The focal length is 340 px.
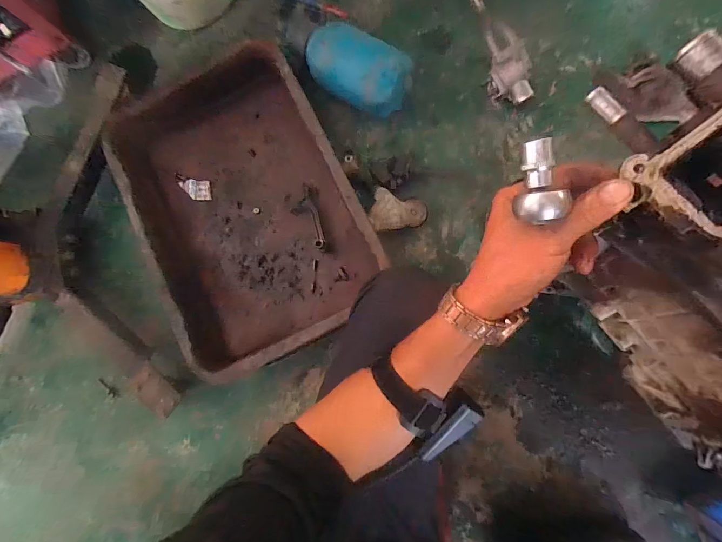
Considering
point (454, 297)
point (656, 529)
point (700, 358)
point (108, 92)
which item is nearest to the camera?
point (454, 297)

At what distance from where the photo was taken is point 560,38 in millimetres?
752

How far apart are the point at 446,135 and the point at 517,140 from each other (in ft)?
0.49

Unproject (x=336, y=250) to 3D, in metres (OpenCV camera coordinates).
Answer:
(-0.053, -0.046, 0.747)

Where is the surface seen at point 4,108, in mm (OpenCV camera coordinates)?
(-882, -401, 845)

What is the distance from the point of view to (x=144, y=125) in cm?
77.9

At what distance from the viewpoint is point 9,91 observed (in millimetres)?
826

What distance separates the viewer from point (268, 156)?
795 millimetres

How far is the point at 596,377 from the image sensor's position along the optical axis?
2.174 feet

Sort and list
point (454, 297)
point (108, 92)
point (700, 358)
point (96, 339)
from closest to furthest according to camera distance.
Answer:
point (454, 297) < point (700, 358) < point (108, 92) < point (96, 339)

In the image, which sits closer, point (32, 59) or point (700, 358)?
point (700, 358)

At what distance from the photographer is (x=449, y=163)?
74.5cm

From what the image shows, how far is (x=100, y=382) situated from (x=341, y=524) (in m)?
0.73

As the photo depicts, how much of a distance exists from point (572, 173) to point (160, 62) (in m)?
1.03

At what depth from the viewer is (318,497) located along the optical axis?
1.035 feet

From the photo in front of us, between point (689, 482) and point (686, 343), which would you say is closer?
point (686, 343)

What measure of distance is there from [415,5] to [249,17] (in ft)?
1.37

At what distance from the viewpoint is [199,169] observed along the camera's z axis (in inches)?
31.79

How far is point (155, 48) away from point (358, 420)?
102.8 centimetres

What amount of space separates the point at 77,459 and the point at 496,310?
38.84 inches

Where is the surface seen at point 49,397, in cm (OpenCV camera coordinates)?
(-72.1, 29.2, 79.0)

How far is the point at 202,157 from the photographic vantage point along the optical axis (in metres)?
0.81

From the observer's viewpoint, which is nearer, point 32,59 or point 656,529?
point 656,529
